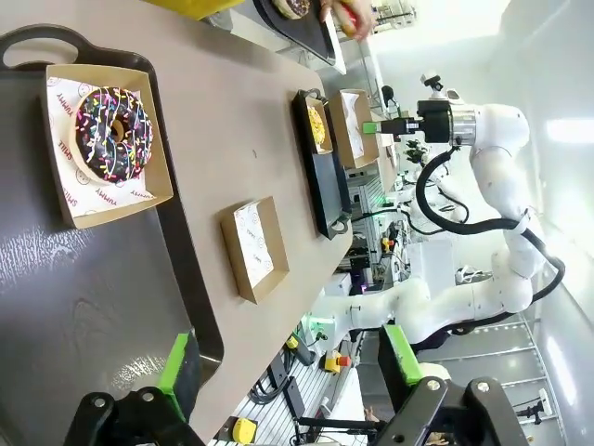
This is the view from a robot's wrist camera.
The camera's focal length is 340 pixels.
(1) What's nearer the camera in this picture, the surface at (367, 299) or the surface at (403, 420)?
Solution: surface at (403, 420)
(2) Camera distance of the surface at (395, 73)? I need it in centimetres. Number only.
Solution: 402
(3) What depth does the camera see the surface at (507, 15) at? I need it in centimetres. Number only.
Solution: 281
